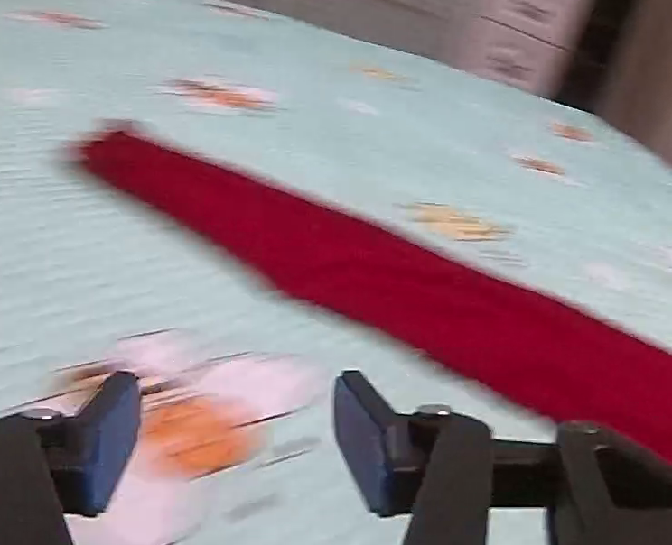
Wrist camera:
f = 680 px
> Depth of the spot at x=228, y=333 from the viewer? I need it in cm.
Roughly 45.2 cm from the viewpoint.
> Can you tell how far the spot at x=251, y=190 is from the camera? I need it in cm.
Roughly 62.6 cm from the viewpoint.
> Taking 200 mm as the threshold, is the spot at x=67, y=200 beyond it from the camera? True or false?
True.
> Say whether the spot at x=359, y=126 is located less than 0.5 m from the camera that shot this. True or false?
False.
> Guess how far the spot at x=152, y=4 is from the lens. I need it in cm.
The camera is 116.3 cm from the spot at x=152, y=4.
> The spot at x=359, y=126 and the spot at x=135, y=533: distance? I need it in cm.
Approximately 72.2 cm.
